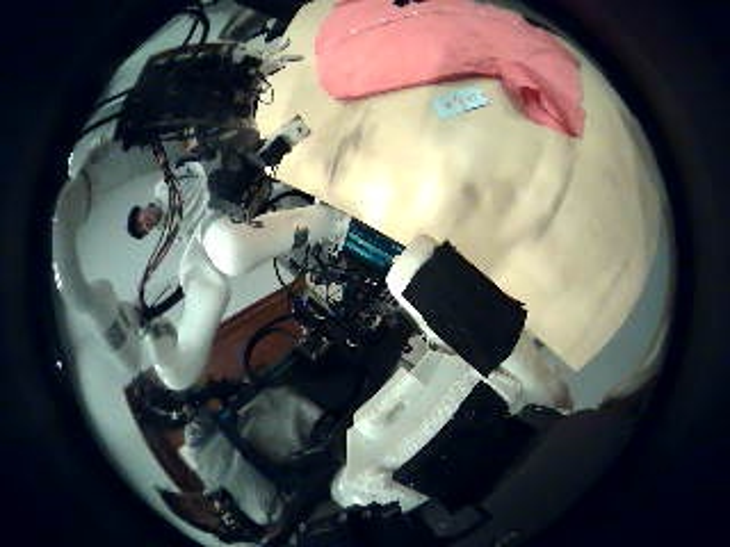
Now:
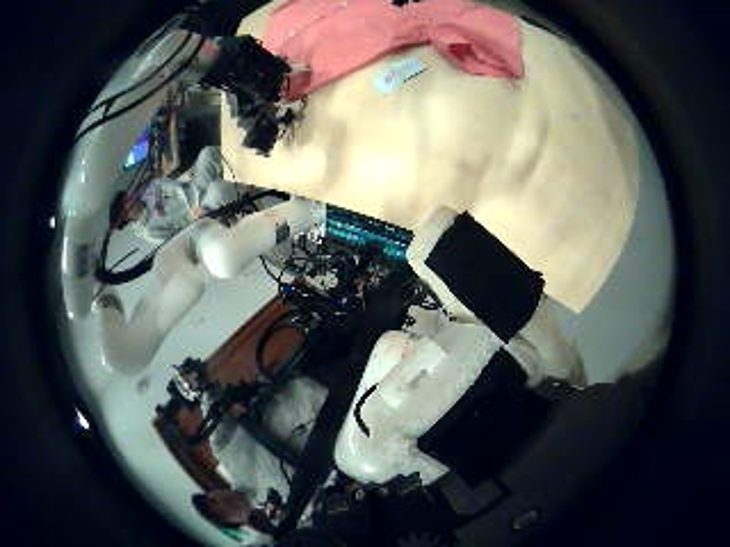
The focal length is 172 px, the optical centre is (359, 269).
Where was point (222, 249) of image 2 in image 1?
[234, 244]
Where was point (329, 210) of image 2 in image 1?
[352, 224]
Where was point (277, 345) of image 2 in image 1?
[268, 347]
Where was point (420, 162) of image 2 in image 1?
[459, 196]
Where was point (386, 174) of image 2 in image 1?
[421, 200]
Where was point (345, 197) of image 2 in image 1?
[372, 214]
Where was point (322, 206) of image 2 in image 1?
[346, 217]
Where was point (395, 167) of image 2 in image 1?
[432, 195]
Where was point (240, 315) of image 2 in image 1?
[234, 305]
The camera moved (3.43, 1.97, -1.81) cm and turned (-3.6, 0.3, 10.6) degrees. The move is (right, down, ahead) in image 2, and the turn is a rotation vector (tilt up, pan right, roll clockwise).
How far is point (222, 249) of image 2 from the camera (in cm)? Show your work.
Match in image 1: (234, 244)
Lens distortion: too large to triangulate
Estimated depth ~ 27.3 cm
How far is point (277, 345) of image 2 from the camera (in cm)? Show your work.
Match in image 1: (268, 347)
Lens distortion: too large to triangulate
Estimated depth ~ 138.6 cm
